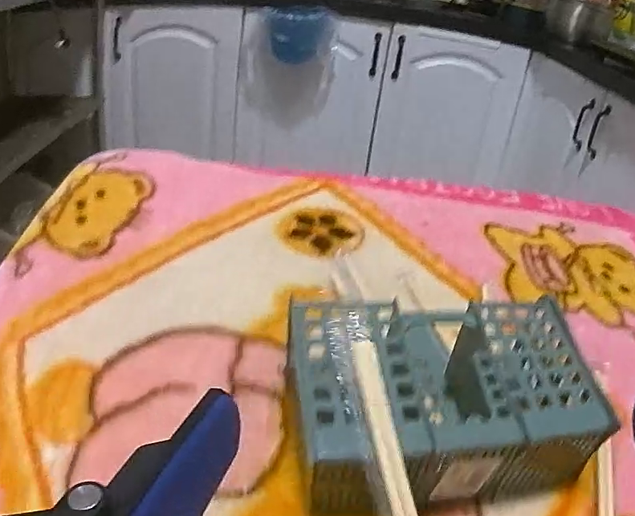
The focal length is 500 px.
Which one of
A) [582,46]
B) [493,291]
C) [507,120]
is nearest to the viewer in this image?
[493,291]

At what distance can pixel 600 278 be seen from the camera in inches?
18.41

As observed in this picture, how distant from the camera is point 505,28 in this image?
1210 mm

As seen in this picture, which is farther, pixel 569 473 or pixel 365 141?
pixel 365 141

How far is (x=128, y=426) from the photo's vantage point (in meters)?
0.286

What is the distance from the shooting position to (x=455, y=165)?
1.443m

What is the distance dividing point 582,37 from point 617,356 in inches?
47.88

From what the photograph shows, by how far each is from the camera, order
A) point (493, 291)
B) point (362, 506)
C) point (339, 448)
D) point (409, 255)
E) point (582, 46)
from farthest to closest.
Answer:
point (582, 46)
point (409, 255)
point (493, 291)
point (362, 506)
point (339, 448)

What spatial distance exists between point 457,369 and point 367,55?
1191 millimetres

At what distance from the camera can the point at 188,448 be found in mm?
96

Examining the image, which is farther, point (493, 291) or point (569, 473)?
point (493, 291)

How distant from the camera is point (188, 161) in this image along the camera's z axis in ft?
1.966

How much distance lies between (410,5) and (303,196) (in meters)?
0.965

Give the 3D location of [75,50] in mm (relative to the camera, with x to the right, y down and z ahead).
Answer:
(-745, -592, 1249)

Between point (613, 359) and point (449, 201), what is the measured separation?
28.7 centimetres

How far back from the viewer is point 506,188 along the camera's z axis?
4.562ft

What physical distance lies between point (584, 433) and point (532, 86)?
125.3cm

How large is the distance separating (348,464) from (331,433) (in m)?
0.016

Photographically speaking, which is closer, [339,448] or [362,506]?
[339,448]

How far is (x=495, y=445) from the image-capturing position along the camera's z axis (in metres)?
0.219

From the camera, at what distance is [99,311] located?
37.1 cm

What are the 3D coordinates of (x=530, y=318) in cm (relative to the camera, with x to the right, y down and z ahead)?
(13.5, 3.9, 29.3)

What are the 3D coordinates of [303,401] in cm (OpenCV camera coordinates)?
(-0.8, 6.9, 23.4)
